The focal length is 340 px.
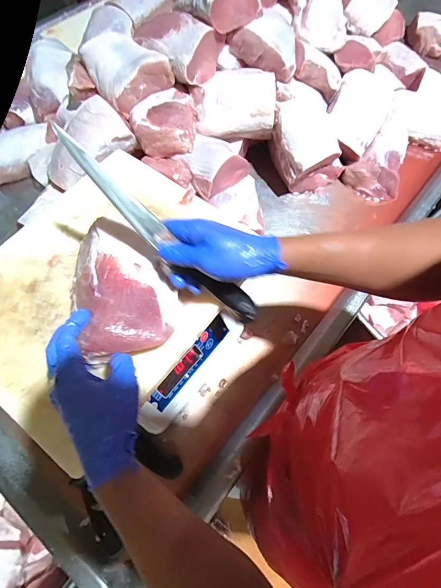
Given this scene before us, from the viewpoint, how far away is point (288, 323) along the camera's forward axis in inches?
24.99

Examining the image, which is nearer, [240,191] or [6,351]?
[6,351]

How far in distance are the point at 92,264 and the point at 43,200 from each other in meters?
0.349

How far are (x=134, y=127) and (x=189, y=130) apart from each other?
0.343 feet

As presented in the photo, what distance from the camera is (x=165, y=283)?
42.4cm

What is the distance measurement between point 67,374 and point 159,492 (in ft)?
0.455

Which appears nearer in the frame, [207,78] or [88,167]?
[88,167]

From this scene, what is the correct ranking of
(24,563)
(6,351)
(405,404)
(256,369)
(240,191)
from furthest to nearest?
1. (24,563)
2. (240,191)
3. (256,369)
4. (6,351)
5. (405,404)

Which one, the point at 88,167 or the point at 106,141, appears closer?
the point at 88,167

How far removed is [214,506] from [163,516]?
22.9 centimetres

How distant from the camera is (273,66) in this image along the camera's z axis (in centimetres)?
67.9

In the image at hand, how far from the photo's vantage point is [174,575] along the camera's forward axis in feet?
0.888

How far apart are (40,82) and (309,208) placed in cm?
65.8

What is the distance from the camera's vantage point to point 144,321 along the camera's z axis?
15.22 inches

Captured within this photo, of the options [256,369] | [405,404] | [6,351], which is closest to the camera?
[405,404]

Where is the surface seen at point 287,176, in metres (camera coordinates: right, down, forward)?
(0.140, -0.246, 0.707)

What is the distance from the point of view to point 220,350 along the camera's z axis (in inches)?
23.89

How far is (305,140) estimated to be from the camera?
670 millimetres

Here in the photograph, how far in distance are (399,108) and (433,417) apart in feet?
2.863

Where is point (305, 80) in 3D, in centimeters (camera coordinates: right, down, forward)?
(18.1, -45.5, 71.7)

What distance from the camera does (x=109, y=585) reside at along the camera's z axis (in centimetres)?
45.2

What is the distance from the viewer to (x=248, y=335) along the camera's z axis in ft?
2.028

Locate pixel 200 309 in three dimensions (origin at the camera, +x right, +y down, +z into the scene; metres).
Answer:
(-0.026, 0.020, 0.446)
